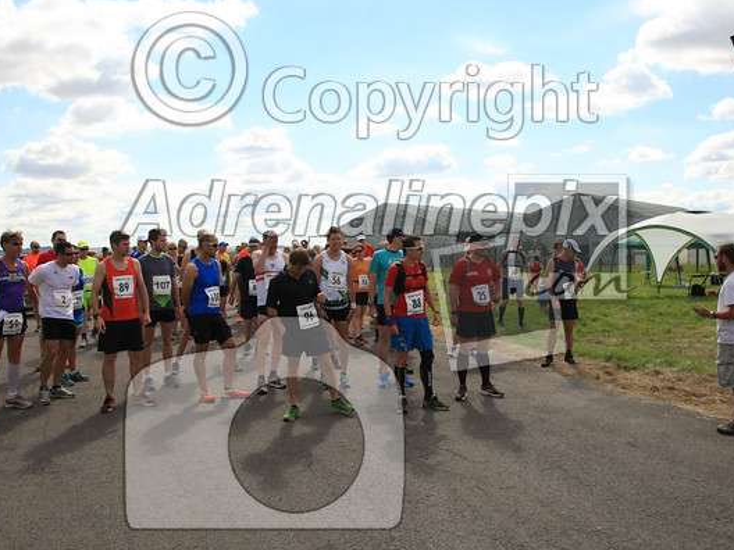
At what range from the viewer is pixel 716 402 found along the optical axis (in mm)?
6793

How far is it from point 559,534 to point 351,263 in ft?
16.5

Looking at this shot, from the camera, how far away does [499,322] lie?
47.1 ft

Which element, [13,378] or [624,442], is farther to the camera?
[13,378]

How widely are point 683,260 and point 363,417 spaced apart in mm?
54231

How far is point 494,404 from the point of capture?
6.72 m

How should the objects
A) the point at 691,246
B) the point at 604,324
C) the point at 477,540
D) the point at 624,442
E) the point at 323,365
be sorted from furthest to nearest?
1. the point at 691,246
2. the point at 604,324
3. the point at 323,365
4. the point at 624,442
5. the point at 477,540

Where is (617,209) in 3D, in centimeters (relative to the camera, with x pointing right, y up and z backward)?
(2271, 597, -4902)

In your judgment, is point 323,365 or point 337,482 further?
point 323,365

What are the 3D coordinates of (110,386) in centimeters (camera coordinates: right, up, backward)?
(-304, -133, -657)

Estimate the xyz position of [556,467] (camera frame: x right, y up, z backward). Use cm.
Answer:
(163, -165, -466)

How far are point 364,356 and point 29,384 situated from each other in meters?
5.28

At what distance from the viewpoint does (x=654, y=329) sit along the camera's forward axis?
12.9 metres

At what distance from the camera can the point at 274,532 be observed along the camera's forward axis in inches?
142

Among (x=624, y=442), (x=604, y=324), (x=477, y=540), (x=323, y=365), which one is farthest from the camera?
(x=604, y=324)

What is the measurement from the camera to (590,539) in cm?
345

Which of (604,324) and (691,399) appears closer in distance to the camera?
(691,399)

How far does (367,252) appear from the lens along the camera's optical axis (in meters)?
13.5

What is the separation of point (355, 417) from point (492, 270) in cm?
271

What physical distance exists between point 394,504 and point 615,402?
4073mm

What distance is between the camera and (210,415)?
6202mm

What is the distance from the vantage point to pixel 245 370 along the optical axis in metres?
8.85

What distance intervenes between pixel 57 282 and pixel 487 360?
18.5 feet
